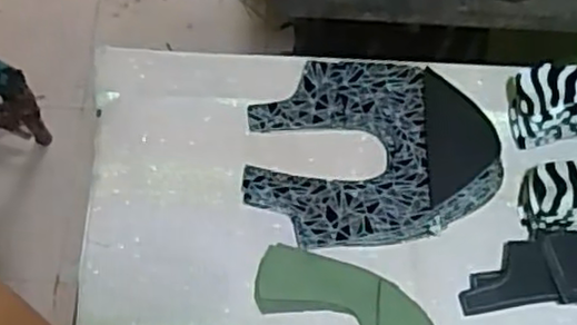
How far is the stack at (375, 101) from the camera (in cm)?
72.1
